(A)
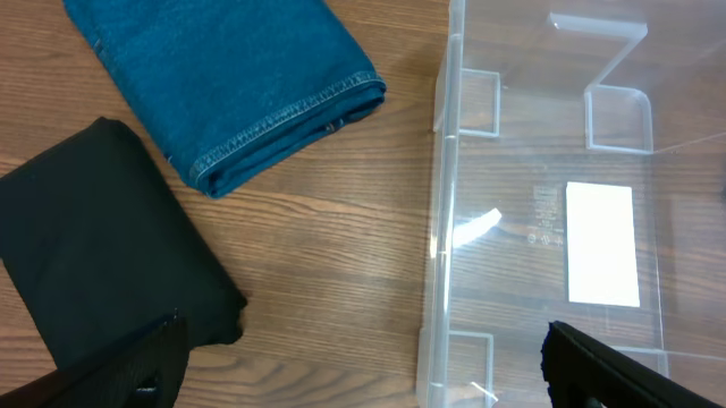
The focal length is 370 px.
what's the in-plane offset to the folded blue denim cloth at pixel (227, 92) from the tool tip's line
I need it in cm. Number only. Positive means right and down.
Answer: [-12.4, -1.7]
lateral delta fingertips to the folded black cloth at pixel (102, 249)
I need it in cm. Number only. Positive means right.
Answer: -22.4
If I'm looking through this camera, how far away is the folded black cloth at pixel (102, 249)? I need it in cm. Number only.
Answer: 31.3
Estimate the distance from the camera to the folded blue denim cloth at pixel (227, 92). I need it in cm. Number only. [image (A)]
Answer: 33.3
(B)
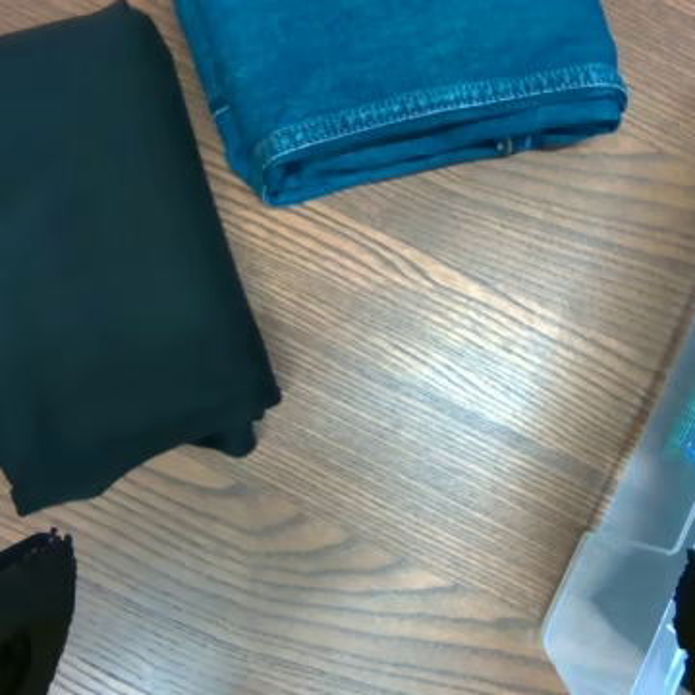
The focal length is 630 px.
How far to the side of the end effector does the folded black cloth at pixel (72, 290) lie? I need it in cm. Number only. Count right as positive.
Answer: -14.5
